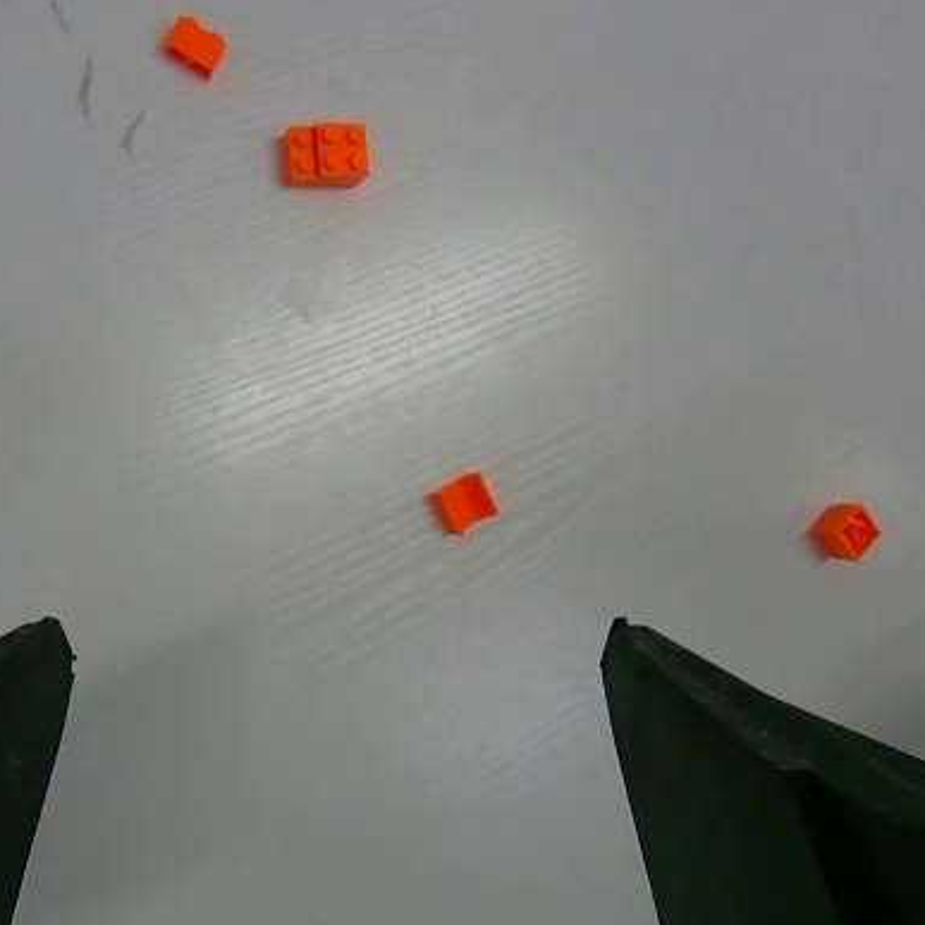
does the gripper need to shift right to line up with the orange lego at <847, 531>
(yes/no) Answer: yes
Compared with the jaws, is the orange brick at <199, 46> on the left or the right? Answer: left
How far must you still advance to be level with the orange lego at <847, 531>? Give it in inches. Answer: 5.8 inches
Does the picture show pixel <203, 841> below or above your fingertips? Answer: below
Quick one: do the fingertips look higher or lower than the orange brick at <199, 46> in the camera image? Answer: lower
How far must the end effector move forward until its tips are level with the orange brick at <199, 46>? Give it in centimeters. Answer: 20.7 centimeters
